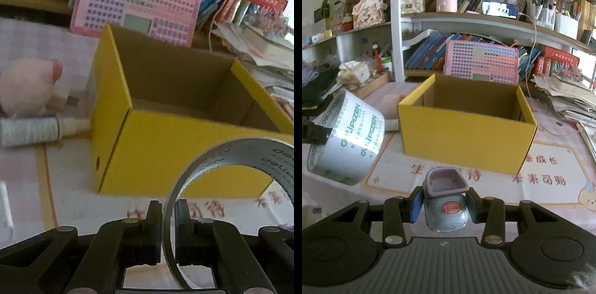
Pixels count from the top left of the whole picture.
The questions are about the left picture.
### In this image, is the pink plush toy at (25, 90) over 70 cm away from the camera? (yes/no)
No

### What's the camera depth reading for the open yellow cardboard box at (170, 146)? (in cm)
About 29.8 cm

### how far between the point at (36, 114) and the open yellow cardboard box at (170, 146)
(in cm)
About 18.0 cm

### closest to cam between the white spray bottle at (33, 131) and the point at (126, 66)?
The white spray bottle at (33, 131)

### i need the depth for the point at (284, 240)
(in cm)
About 8.2 cm

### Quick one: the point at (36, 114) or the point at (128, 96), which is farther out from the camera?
The point at (36, 114)

